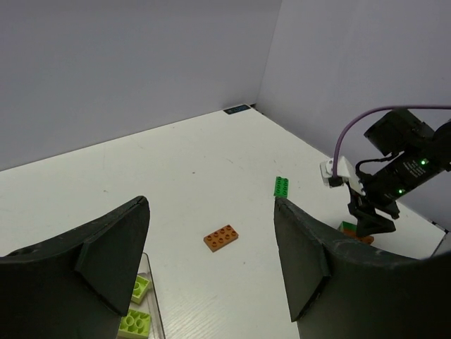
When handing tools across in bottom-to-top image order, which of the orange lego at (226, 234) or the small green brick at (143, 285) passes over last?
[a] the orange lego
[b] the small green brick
[a]
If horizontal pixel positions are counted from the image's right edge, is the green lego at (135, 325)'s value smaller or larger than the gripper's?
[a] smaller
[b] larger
[b]
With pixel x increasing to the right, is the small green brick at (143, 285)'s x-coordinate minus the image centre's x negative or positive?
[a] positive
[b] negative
[b]
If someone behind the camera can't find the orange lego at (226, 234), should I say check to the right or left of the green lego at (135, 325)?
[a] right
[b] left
[a]
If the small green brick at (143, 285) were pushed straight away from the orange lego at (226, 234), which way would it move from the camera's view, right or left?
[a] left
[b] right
[a]
